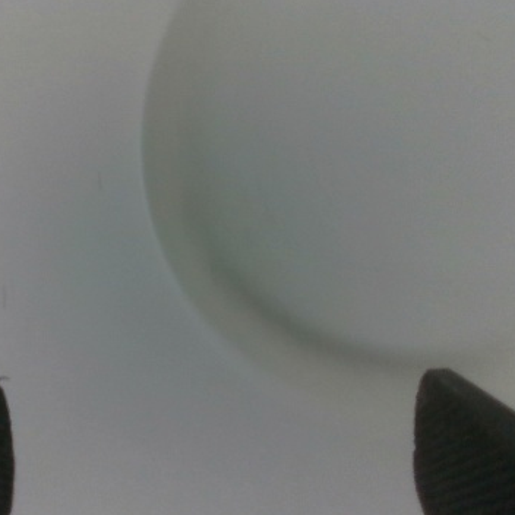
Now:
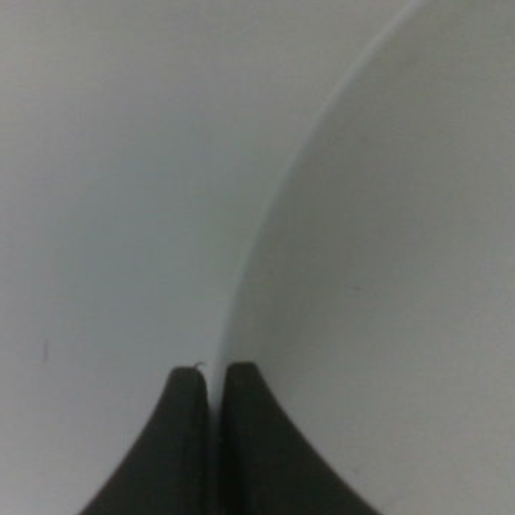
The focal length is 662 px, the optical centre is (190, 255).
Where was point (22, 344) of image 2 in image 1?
[80, 147]
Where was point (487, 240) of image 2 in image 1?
[334, 77]
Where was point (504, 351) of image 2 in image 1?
[351, 145]
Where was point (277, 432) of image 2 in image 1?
on the gripper
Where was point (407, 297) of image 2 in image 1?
[288, 110]
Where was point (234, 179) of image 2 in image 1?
[193, 51]
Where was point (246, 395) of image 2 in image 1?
on the gripper
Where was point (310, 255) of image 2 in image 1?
[230, 84]
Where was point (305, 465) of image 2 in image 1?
on the gripper
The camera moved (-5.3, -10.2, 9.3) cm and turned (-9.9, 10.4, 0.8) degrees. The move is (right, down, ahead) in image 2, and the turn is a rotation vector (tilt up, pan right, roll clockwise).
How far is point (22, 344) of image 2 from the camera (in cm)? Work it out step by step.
In image 1: (80, 147)
Lens distortion: small
Corrected for the turn = (80, 147) rotated by (9.9, -10.4, -0.8) degrees = (-60, 18)
Shift in y = 18 - 344 = -326 px
Pixels from centre = 18 - 255 = -237 px
Depth = (focal length × move down - pixels from centre × move ahead) / shift = (662 × (-10.2) - (-237) × 9.3) / (-326) = (-6752.4 - (-2204.1)) / (-326) = -4548.3 / (-326) = 14.0 cm
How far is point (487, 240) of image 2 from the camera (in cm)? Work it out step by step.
In image 1: (334, 77)
Lens distortion: small
Corrected for the turn = (334, 77) rotated by (9.9, -10.4, -0.8) degrees = (213, -49)
Shift in y = -49 - 240 = -289 px
Pixels from centre = -49 - 255 = -304 px
Depth = (focal length × move down - pixels from centre × move ahead) / shift = (662 × (-10.2) - (-304) × 9.3) / (-289) = (-6752.4 - (-2827.2)) / (-289) = -3925.2 / (-289) = 13.6 cm
